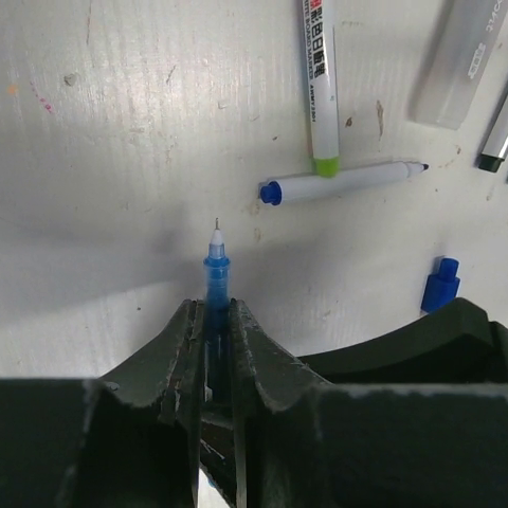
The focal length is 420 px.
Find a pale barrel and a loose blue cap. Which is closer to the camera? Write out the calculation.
Pale barrel: pixel (460, 58), depth ~ 16.7 cm
Loose blue cap: pixel (441, 284), depth ~ 22.9 cm
Compare the depths: 16.7 < 22.9
Answer: pale barrel
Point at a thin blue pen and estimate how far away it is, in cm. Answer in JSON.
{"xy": [217, 270], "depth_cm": 13.6}
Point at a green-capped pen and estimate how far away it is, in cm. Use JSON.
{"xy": [323, 85], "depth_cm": 15.0}
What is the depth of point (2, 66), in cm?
11.8
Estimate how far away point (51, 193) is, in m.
0.14
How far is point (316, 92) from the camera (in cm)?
15.2
